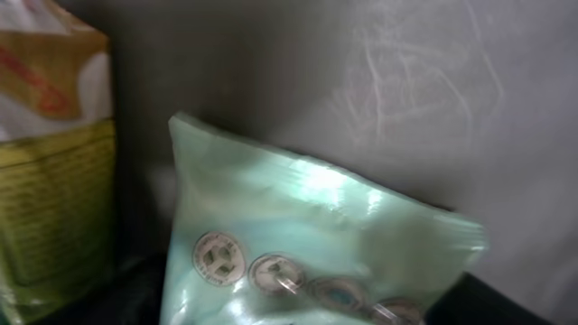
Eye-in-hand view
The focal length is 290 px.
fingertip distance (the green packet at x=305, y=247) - 2 cm
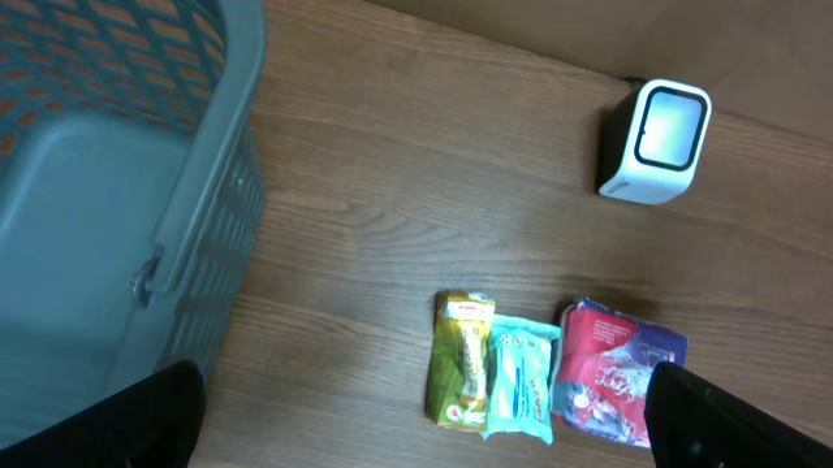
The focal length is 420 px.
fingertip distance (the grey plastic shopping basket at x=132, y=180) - 45 cm
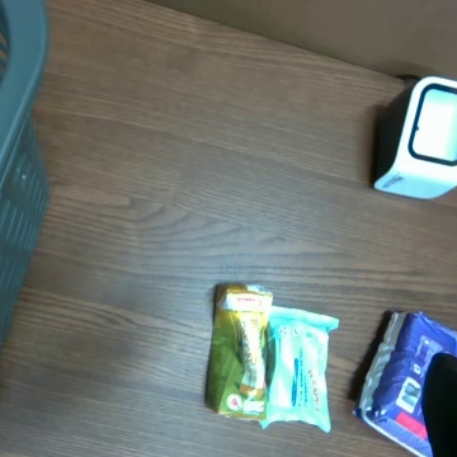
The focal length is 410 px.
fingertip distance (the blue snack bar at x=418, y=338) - 42 cm
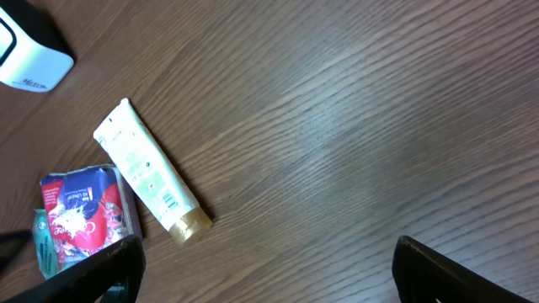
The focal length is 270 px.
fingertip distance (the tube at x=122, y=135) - 34 cm
